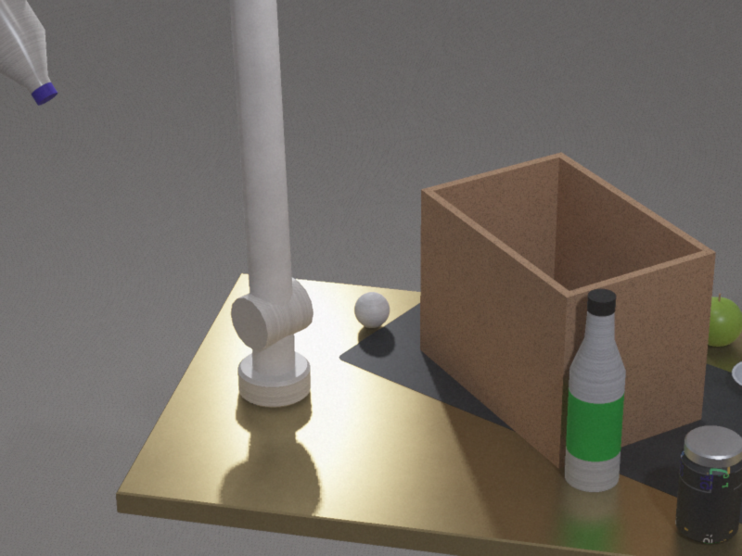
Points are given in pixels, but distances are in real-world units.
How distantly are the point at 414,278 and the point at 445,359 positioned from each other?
1.998m

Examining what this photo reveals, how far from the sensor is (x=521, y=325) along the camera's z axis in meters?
2.241

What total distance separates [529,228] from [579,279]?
0.289 ft

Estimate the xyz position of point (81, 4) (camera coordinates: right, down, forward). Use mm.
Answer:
(-847, -801, 5879)

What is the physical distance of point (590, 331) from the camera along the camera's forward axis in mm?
2131

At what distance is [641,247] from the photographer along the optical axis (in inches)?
91.98

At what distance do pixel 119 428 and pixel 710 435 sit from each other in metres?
1.989

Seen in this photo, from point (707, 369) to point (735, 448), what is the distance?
35.9 cm

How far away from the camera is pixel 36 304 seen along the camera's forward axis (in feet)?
14.196

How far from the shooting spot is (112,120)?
5158 millimetres

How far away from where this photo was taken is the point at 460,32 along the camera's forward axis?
5667 millimetres

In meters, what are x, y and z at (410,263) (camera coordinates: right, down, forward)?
(0.088, -0.032, 4.477)

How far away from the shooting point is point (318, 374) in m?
2.427

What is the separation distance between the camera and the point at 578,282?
2477mm

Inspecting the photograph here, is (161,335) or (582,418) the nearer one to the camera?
(582,418)

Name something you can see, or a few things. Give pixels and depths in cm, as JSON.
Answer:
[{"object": "jar", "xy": [710, 485], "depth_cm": 208.1}, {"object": "ball", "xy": [371, 309], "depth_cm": 249.4}]

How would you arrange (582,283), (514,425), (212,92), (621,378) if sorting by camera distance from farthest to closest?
(212,92) > (582,283) > (514,425) > (621,378)

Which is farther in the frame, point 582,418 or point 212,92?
point 212,92
